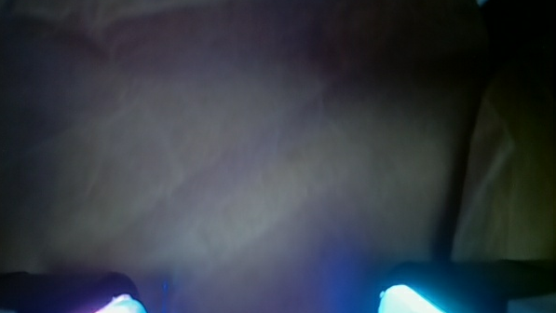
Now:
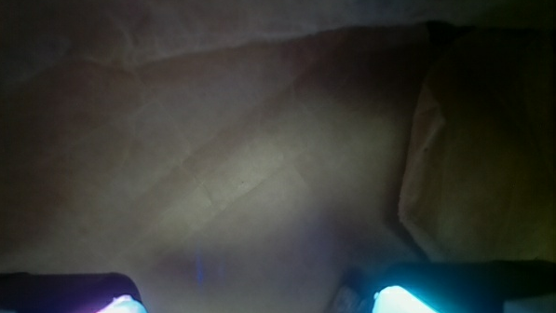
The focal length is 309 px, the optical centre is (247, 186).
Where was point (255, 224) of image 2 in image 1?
[268, 280]
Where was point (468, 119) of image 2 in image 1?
[540, 145]
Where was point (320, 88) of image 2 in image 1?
[355, 102]
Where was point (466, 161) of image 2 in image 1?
[541, 198]
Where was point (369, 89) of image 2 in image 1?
[416, 106]
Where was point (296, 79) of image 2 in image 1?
[324, 90]
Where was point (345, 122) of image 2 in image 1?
[388, 146]
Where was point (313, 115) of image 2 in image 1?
[346, 136]
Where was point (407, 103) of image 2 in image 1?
[463, 125]
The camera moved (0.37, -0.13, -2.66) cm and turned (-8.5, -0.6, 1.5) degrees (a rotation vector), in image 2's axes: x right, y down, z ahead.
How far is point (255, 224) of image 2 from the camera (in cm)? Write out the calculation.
In image 1: (268, 280)
Lens distortion: small
Corrected for the turn = (268, 280) rotated by (8.5, 0.6, -1.5) degrees = (272, 231)
Shift in x = 272 - 255 = 17 px
Pixels from centre = 272 - 247 = 25 px
Depth = (focal length × move right - pixels from centre × move ahead) / shift = (309 × 0.37 - 25 × (-2.66)) / 17 = (114.33 - (-66.5)) / 17 = 180.83 / 17 = 10.6 cm
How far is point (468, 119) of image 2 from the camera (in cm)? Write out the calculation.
In image 1: (540, 145)
Lens distortion: too large to triangulate
Depth ≈ 9.5 cm
